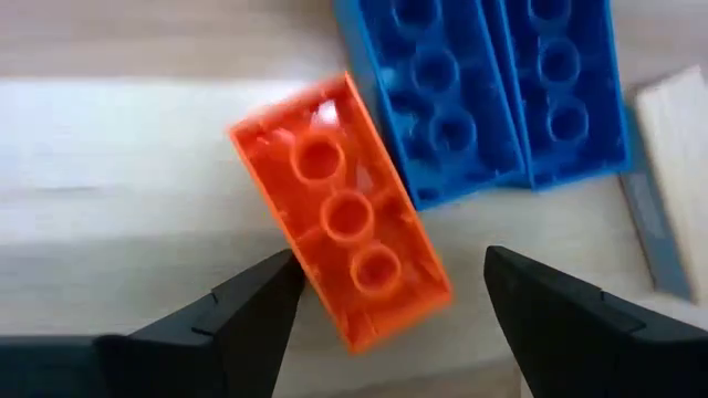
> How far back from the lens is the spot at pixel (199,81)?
10.2 cm.
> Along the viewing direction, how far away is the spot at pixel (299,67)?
About 10.6 cm from the camera.
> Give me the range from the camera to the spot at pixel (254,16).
The depth is 10.3 cm.
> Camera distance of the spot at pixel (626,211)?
13.1 cm or so.
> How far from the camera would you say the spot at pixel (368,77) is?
Somewhere near 9.4 cm.
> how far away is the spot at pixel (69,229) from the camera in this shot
The spot at pixel (69,229) sits about 9.9 cm away.
